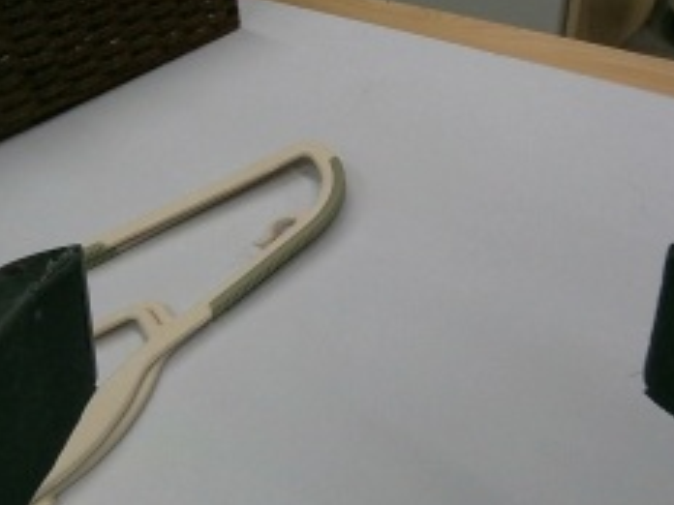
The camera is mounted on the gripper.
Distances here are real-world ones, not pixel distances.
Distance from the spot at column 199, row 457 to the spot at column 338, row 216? approximately 149 millimeters
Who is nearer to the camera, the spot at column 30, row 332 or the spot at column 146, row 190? the spot at column 30, row 332
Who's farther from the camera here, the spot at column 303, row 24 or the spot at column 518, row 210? the spot at column 303, row 24
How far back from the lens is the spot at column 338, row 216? approximately 337 millimeters
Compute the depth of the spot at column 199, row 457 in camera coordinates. approximately 235 millimeters
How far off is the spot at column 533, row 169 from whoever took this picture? approximately 354 millimeters
